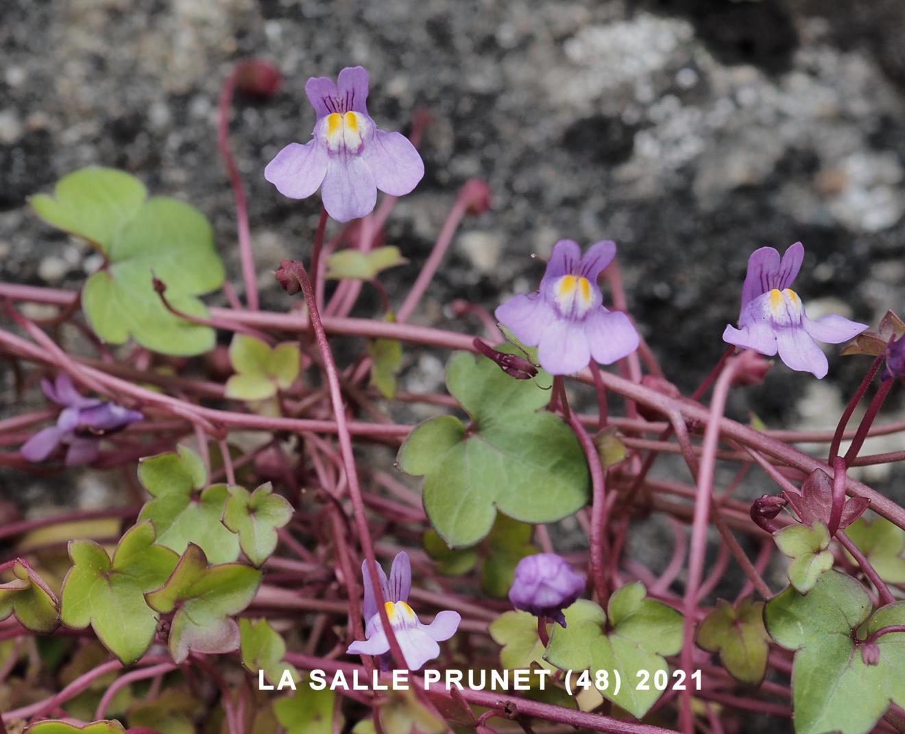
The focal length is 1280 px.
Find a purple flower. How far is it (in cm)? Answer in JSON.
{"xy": [345, 151], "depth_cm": 10.2}
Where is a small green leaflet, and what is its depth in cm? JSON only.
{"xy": [495, 454], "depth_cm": 10.8}
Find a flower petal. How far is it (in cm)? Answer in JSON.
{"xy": [297, 169], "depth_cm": 10.2}
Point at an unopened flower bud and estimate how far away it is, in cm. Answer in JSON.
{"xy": [545, 586], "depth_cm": 9.6}
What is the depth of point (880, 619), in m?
0.099
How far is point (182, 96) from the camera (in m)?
0.142
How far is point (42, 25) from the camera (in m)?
0.139
